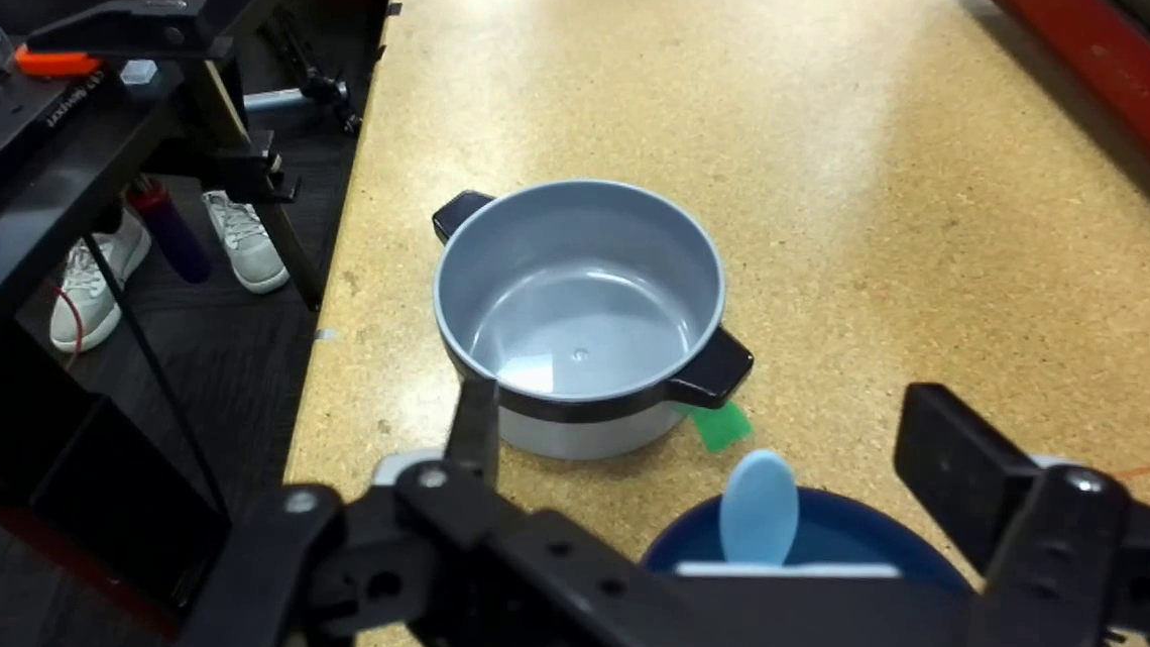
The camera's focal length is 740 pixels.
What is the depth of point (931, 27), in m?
0.530
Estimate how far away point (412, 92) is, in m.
0.503
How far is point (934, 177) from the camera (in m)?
0.432
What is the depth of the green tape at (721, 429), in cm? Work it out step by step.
Physical span: about 2.3 cm
Opposite edges: (698, 432), (739, 406)
Span in the image = sqrt((739 - 698)^2 + (432 - 406)^2) = 49 px
Distance from the camera = focal length * physical span / span in the image = 740 * 2.3 / 49 = 34.7 cm
